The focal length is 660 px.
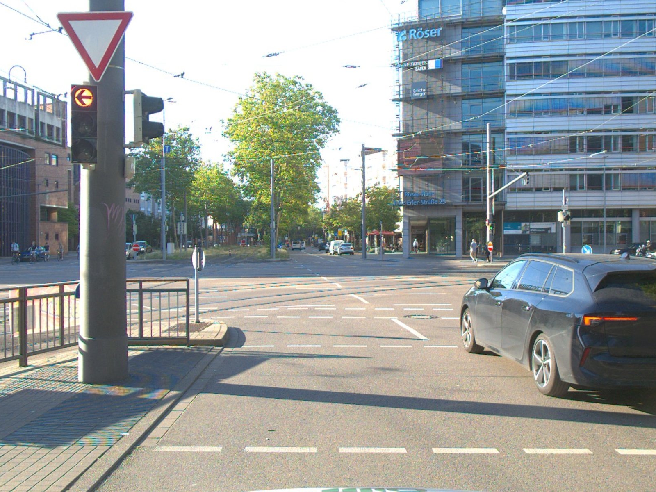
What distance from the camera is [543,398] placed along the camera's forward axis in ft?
22.0

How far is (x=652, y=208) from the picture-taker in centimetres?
5986

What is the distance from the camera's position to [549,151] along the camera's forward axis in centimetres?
5961

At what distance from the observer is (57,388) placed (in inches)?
281

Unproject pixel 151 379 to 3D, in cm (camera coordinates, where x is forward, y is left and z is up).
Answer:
(758, 201, -145)

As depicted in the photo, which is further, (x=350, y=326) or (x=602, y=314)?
(x=350, y=326)

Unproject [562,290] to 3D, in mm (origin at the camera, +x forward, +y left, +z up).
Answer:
(7015, -2495, -454)

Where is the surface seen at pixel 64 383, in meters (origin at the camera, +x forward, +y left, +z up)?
(7.37, 2.91, -1.44)

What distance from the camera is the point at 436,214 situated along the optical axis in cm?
6351

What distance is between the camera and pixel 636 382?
5.73m

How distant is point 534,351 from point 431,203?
5585cm

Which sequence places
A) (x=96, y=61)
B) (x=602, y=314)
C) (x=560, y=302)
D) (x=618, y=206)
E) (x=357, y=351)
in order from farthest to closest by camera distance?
(x=618, y=206) → (x=357, y=351) → (x=96, y=61) → (x=560, y=302) → (x=602, y=314)

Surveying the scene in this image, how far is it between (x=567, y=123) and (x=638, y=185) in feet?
26.6

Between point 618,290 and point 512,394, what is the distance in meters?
1.57

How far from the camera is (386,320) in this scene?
44.1ft

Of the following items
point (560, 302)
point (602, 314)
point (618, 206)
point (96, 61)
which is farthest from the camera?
point (618, 206)

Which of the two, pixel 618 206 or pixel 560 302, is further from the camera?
pixel 618 206

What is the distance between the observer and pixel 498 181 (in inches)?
2689

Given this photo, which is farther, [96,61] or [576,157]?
[576,157]

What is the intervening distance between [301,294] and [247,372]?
498 inches

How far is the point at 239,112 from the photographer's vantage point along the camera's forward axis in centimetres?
7112

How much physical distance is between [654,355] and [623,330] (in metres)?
0.33

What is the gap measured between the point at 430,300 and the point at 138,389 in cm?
1204
